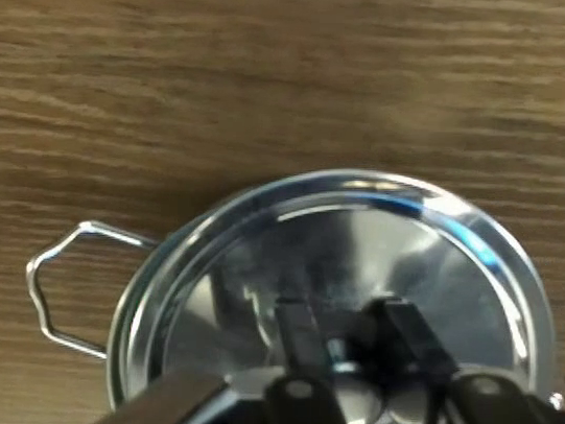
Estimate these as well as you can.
What distance separates the lid near x=446, y=262 from the camera in centimetres? Just the number. Answer: 17.9
The point at x=502, y=157 or the point at x=196, y=415, which one's closer? Answer: point at x=196, y=415
What depth does the camera see the looped handle near x=33, y=281 at in centimetres? Just the number. Answer: 21.3
Let me know the depth of the point at x=183, y=376. Give it in centimetres. Just the number. Answer: 12.7
